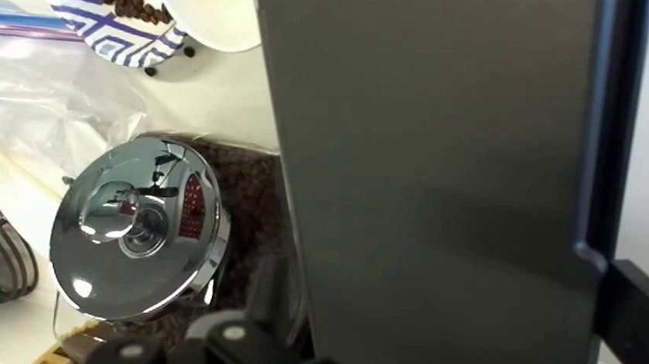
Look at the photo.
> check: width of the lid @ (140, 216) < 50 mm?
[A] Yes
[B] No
[B] No
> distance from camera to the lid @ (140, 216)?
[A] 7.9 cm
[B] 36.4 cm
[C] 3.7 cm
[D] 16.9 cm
[B] 36.4 cm
